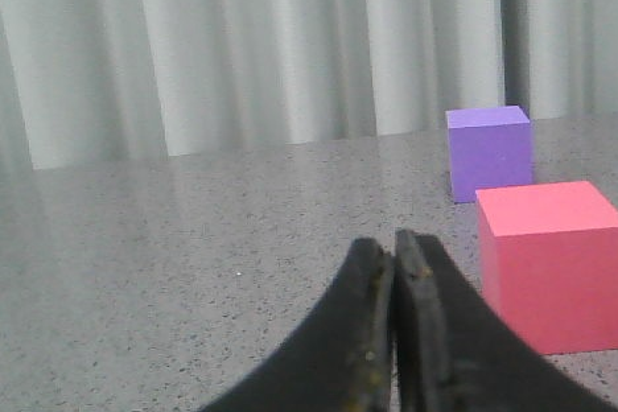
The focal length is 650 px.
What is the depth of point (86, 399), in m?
0.30
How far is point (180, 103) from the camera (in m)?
0.70
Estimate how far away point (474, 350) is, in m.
0.08
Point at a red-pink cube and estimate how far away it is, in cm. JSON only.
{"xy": [553, 239], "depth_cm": 28.4}
